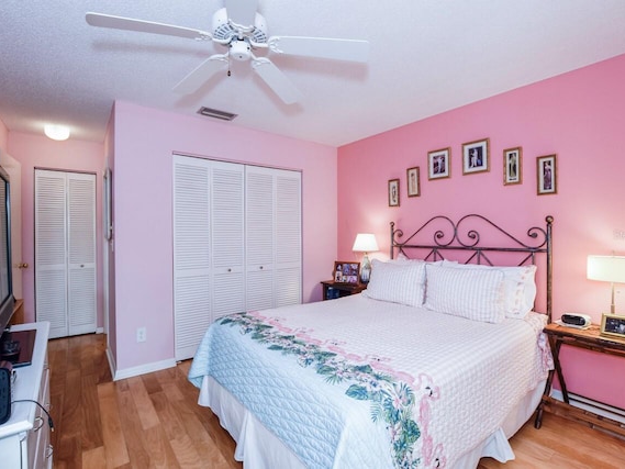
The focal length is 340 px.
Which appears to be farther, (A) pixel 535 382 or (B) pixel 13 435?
(A) pixel 535 382

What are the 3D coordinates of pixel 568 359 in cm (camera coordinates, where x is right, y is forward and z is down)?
(188, 247, 92)

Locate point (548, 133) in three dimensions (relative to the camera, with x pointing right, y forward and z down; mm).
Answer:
(1769, 2521, -756)

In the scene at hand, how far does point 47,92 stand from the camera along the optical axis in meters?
2.68

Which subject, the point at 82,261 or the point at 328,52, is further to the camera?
the point at 82,261

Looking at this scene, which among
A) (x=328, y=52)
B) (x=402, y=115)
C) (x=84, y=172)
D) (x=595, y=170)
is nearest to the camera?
(x=328, y=52)

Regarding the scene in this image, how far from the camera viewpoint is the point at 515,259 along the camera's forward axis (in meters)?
2.73

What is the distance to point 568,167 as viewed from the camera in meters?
2.43

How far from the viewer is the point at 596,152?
230 centimetres

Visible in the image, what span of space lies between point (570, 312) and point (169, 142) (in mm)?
3618

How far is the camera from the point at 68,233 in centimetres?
403

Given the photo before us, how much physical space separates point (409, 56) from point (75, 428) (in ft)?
10.7

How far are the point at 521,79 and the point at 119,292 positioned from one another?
3.68 meters

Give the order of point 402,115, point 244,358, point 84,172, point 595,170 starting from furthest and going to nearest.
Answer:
point 84,172 → point 402,115 → point 595,170 → point 244,358

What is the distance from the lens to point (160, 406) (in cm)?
251

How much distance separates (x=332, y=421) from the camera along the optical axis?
1.31 m

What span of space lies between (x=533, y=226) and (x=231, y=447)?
8.70 feet

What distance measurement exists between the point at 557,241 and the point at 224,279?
3.00 m

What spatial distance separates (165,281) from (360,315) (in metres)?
1.91

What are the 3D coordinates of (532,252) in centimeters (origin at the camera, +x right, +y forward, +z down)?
(169, 260, 14)

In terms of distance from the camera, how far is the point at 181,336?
3336 millimetres

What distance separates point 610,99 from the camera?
2236mm

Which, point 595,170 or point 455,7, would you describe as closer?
point 455,7
